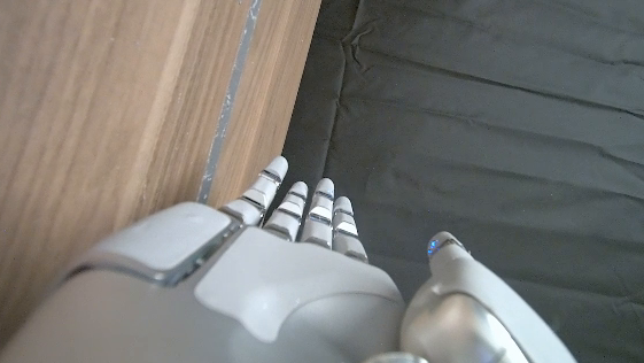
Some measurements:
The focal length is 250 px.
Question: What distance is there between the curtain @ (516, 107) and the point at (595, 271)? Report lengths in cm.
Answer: ~35.6 cm

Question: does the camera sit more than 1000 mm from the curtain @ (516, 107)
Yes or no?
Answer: No

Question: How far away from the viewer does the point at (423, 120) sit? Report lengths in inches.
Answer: I'd estimate 20.7 in.

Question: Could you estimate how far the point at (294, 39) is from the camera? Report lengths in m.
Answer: That's 0.401 m.

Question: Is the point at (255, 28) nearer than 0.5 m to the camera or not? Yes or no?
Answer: Yes

